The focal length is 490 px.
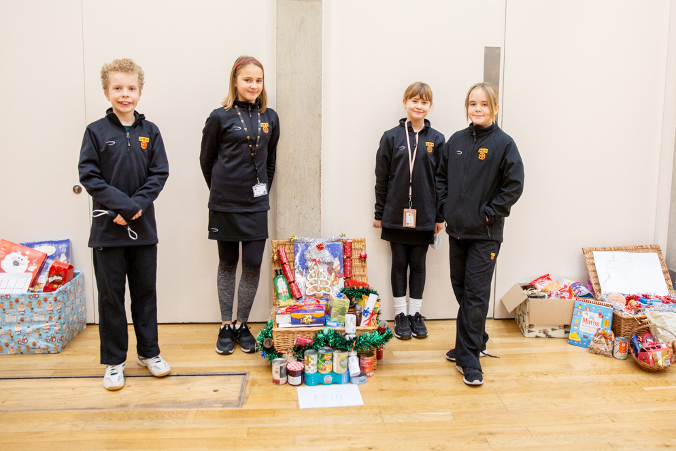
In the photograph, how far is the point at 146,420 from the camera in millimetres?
2107

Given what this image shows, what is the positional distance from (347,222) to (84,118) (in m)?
1.75

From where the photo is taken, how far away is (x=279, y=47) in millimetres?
2982

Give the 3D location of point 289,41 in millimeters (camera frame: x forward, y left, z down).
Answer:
(2979, 296, -1118)

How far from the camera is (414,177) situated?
294 centimetres

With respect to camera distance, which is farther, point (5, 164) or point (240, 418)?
point (5, 164)

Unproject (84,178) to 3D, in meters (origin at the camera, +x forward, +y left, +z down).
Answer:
(2.21, 1.14, -0.21)

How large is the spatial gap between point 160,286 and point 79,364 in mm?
692

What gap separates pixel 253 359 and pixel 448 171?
1.49 metres

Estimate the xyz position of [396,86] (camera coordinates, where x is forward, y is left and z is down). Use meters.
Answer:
(3.15, -0.38, -0.90)

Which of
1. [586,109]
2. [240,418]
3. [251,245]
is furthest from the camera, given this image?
[586,109]

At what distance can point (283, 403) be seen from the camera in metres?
2.26

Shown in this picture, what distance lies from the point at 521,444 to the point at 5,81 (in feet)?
11.1

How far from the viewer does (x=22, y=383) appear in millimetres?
2409

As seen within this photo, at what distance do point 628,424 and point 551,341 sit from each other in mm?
947

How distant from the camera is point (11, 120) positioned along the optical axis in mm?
2974

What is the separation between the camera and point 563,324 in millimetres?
3058

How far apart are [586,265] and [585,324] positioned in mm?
560

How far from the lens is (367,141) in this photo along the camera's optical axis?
125 inches

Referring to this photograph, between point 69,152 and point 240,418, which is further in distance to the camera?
point 69,152

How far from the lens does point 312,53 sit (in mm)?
2998

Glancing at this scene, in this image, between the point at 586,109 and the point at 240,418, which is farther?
the point at 586,109

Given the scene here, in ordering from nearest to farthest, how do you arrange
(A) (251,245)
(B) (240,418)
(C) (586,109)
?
1. (B) (240,418)
2. (A) (251,245)
3. (C) (586,109)
